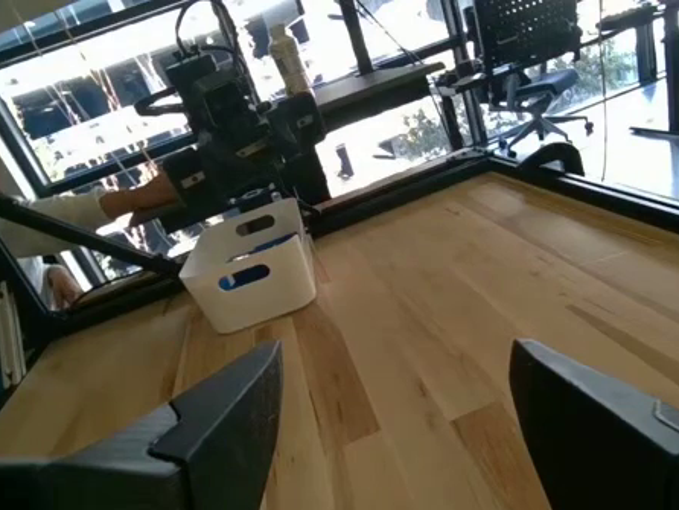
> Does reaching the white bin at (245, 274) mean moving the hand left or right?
Left
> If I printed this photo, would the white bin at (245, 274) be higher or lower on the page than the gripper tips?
Higher
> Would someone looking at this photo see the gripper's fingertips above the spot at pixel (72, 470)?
Yes
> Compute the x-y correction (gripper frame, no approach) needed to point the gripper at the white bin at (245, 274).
Left 13.1 centimetres, down 13.1 centimetres
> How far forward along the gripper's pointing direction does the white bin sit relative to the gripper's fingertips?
~40.7 centimetres
